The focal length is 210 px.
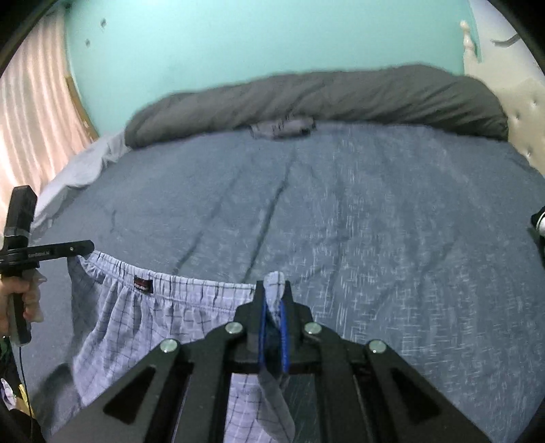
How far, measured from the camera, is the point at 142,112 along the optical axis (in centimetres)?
81.9

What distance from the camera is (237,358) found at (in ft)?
0.236

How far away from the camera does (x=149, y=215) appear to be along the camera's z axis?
1.345 ft

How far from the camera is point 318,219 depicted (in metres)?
0.302

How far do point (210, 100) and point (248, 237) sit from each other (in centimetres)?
72.0

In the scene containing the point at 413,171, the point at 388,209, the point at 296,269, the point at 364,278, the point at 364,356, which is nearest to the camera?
the point at 364,356

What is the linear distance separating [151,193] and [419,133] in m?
0.783

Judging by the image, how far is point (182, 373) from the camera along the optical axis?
6.3 cm

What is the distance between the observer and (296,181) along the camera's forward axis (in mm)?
391

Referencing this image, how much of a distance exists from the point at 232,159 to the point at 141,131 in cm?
70.3

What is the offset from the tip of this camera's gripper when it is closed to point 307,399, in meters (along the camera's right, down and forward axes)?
(0.030, 0.111, 0.012)

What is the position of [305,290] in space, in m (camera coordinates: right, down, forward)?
(0.036, 0.063, 0.225)

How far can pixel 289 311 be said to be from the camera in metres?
0.103

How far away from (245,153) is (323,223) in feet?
1.152

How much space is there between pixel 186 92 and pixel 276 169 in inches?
35.98

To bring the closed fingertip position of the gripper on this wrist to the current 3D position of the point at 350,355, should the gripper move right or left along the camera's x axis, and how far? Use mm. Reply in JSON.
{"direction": "right", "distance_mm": 30}

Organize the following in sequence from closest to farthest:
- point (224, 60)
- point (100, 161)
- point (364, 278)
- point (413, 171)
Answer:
point (364, 278) → point (413, 171) → point (224, 60) → point (100, 161)

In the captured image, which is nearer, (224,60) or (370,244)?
(370,244)

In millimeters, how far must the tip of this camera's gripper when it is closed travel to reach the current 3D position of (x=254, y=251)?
155

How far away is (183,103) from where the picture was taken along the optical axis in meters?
0.761

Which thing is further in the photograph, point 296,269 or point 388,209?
point 388,209

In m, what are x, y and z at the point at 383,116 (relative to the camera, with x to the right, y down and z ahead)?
(0.345, -0.364, 0.515)

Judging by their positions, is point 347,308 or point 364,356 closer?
point 364,356

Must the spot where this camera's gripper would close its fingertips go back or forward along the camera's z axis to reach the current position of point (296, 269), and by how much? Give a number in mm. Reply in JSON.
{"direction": "forward", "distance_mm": 118}

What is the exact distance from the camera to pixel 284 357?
0.238ft

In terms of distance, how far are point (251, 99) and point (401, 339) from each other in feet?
2.616

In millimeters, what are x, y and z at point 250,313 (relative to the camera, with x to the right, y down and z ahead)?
(-11, 40, 100)
